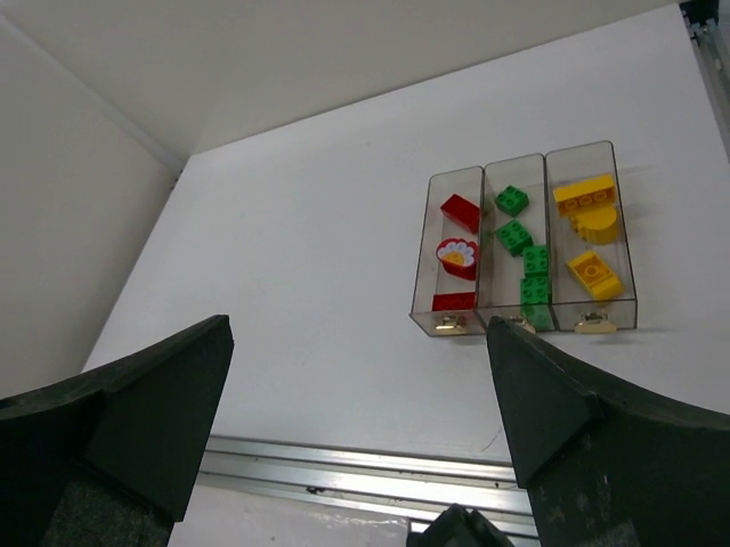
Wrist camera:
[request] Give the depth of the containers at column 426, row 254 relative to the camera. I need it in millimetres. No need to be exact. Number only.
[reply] 624
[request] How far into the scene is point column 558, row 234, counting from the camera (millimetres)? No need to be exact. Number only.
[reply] 573
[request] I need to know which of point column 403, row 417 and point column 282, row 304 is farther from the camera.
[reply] point column 282, row 304
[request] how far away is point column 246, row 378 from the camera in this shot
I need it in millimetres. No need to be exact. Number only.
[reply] 683
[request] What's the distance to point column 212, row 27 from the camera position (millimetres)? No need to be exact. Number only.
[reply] 857
